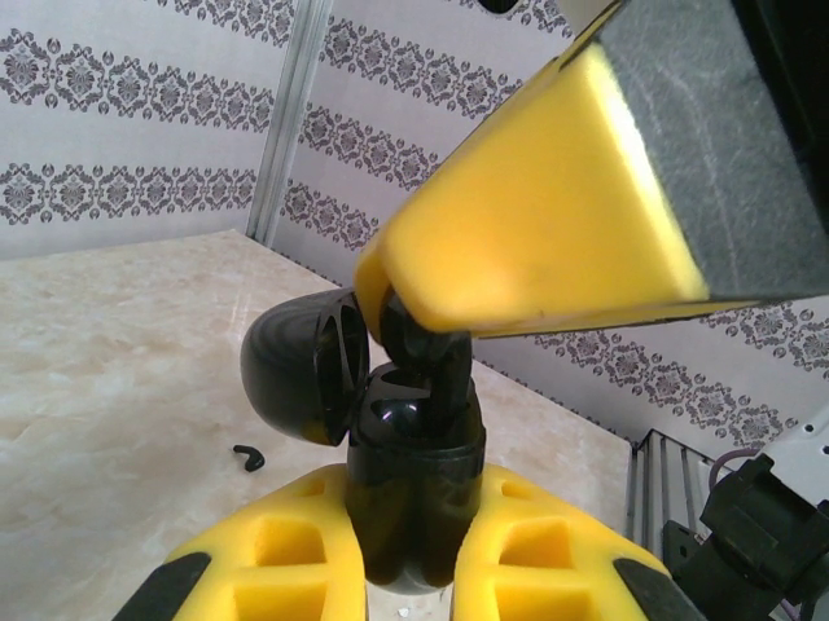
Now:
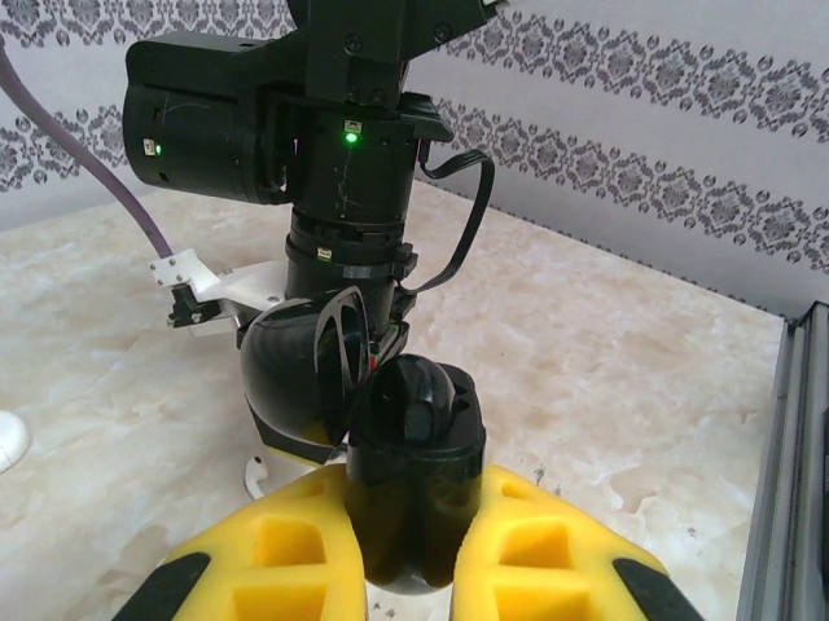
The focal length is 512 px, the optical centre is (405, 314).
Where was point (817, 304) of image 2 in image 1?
[653, 431]
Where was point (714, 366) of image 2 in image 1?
[580, 484]
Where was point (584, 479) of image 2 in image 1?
hidden
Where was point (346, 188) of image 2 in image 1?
hidden
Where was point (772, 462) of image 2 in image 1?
hidden
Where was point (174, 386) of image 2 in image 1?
[72, 484]
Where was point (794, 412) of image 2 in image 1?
[640, 528]
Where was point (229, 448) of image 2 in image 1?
[135, 558]
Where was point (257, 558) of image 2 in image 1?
on the gripper
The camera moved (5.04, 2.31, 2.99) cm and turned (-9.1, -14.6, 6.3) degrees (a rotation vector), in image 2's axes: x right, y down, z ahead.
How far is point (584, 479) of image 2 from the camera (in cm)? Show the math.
Match in image 1: hidden, so can't triangulate
Depth ≈ 35.2 cm
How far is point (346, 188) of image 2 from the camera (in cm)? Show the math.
Match in image 1: hidden, so can't triangulate
Depth ≈ 22.7 cm
